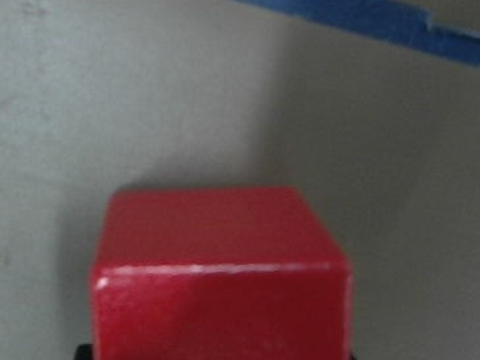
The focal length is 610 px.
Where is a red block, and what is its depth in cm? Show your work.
Position in the image: (224, 285)
Endpoints: (95, 329), (347, 329)
Size in pixels = 347 - 95 = 252 px
Actual size ≈ 4.7 cm
Depth = focal length * actual size / size in pixels = 610 * 4.7 / 252 = 11.4 cm
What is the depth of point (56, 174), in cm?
16.2
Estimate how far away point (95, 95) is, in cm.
15.7
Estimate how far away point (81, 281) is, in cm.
16.9
